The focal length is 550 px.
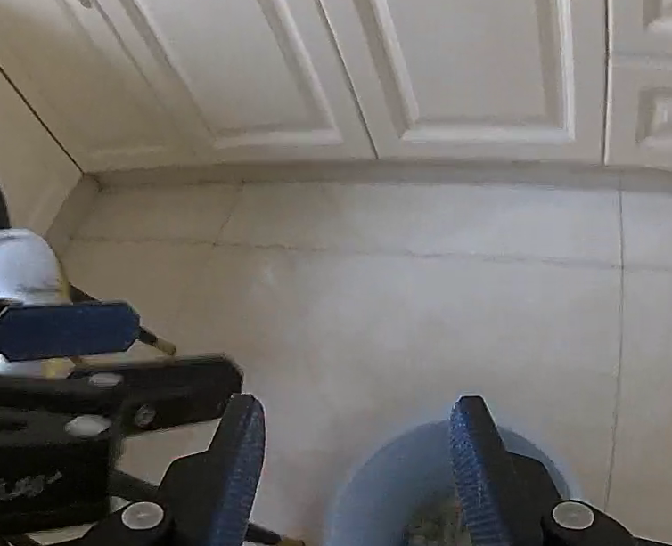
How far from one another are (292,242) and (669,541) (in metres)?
0.832

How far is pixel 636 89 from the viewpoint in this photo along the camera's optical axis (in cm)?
70.0

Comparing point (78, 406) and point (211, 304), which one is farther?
point (211, 304)

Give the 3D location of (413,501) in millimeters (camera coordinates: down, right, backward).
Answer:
(286, 95, -645)

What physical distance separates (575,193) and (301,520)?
2.393 feet

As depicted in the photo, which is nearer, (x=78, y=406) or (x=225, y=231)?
(x=78, y=406)

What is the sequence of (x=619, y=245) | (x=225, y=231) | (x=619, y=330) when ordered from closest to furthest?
1. (x=619, y=330)
2. (x=619, y=245)
3. (x=225, y=231)

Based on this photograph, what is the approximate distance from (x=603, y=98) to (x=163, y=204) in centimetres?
97.7

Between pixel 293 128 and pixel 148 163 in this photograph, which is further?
pixel 148 163

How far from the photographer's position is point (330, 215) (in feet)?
3.556

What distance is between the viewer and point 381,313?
3.014ft

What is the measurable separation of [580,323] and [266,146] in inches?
26.47

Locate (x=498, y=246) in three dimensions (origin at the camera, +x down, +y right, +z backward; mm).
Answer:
(-46, 280, -926)

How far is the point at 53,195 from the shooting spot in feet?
4.171

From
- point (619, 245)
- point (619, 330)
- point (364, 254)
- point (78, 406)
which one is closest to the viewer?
point (78, 406)

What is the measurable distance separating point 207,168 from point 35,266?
70.5cm

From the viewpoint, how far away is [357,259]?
0.999m

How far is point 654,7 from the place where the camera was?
0.578 meters

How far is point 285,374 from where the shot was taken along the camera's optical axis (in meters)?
0.902

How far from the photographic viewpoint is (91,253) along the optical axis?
1.248m

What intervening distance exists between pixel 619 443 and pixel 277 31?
80.3cm

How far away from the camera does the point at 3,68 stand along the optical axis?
1057 mm

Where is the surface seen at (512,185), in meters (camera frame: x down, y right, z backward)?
(-0.164, 0.330, -0.995)
